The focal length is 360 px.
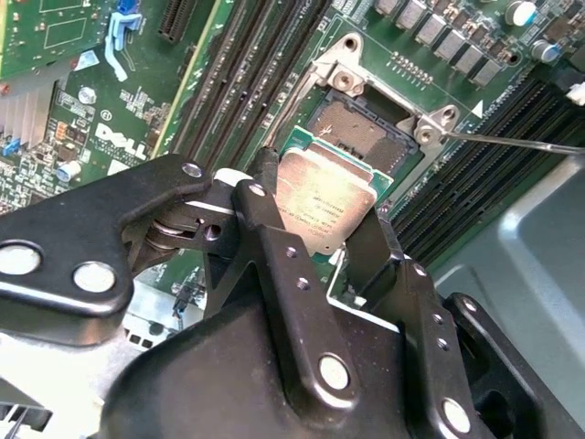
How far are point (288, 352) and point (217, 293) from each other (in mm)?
42

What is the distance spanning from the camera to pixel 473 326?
0.341 feet

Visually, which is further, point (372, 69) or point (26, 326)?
point (372, 69)

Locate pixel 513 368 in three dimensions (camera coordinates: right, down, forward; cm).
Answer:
(5.7, 3.9, 9.2)

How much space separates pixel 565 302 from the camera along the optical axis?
0.149m

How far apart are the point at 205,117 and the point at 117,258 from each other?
119mm

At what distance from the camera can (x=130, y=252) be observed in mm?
87

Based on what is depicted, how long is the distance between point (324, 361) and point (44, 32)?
0.120m

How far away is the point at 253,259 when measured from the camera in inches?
3.35

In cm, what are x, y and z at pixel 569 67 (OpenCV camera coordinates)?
(11.6, -6.2, 14.9)

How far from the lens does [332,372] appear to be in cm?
6.0

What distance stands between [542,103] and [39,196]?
0.261 m

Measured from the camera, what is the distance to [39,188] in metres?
0.201

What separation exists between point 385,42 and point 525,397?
0.442 ft

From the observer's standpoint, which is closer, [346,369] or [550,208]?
[346,369]

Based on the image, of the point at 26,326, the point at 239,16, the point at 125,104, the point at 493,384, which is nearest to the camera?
the point at 26,326

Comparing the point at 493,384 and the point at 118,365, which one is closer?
the point at 118,365

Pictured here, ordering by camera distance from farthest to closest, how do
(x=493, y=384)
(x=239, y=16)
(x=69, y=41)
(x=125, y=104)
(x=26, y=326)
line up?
(x=125, y=104) > (x=239, y=16) > (x=69, y=41) > (x=493, y=384) > (x=26, y=326)

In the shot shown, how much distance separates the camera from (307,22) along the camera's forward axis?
0.482 feet

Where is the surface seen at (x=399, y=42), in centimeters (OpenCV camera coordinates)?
(4.6, -7.3, 15.1)

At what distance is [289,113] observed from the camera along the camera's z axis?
0.557ft

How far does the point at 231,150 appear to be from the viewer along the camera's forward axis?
17.9 centimetres

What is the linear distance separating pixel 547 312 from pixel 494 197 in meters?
0.062
